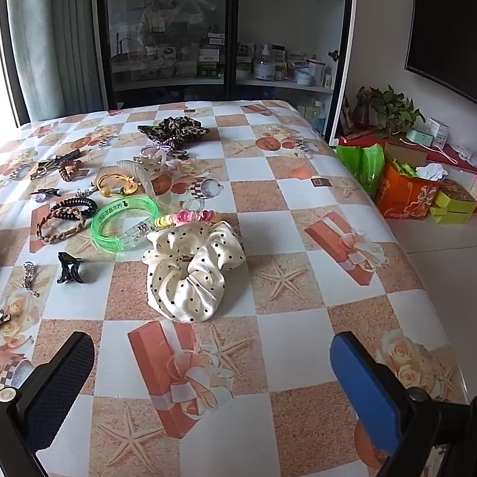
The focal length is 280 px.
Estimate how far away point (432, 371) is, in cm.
16.7
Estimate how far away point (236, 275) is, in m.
0.256
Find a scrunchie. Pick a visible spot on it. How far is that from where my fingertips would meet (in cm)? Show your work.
Where the fingertips would meet: pixel (213, 332), depth ≈ 12.9 cm
Scrunchie: pixel (186, 257), depth ≈ 23.7 cm
Forward = object depth - fingertip depth = 23.7 - 12.9 = 10.8 cm
Right of the fingertips ≈ -2.2 cm
Down from the fingertips ≈ -3.5 cm
Straight-line distance = √(forward² + right² + down²) = √(10.8² + (-2.2)² + (-3.5)²) = 11.6 cm
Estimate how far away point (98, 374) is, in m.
0.189
